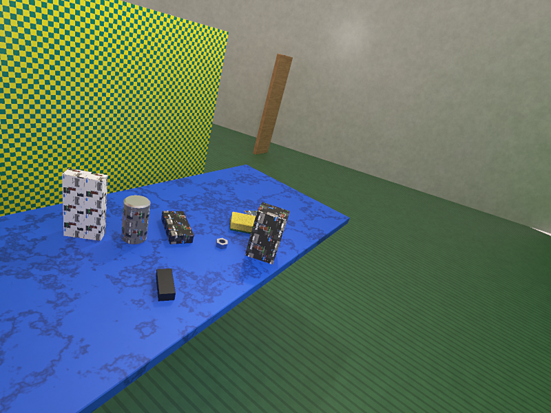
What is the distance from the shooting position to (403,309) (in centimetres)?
198.1

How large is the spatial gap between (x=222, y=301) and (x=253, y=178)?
830 mm

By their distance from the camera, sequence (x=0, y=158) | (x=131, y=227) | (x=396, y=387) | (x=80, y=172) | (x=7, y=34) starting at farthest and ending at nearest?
(x=396, y=387), (x=0, y=158), (x=7, y=34), (x=131, y=227), (x=80, y=172)

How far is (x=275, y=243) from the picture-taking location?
94.7 centimetres

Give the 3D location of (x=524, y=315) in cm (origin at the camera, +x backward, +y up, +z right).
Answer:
(-228.2, -76.3, 174.0)

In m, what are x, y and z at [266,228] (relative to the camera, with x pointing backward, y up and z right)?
(-0.932, -0.062, -0.027)

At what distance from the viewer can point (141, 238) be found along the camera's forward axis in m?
0.89

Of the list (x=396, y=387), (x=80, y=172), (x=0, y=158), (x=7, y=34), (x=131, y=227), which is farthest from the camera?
(x=396, y=387)

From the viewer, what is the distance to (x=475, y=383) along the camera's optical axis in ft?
5.29

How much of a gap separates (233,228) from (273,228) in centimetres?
20.7

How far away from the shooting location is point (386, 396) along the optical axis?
141.0cm

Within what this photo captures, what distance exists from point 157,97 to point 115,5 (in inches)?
14.42

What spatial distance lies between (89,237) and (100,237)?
2.8cm

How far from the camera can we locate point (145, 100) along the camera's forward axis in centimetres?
136.8

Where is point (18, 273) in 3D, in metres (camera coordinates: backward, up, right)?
(-0.707, -0.145, -0.557)

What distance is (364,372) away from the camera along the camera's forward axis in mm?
1490

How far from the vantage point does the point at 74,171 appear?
0.80 meters

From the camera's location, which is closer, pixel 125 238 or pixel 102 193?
pixel 102 193

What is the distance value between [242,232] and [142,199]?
1.130 feet

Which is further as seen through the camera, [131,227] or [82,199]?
[131,227]

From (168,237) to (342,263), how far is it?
155.3 centimetres

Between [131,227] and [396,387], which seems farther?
[396,387]

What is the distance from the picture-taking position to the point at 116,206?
103.4 cm
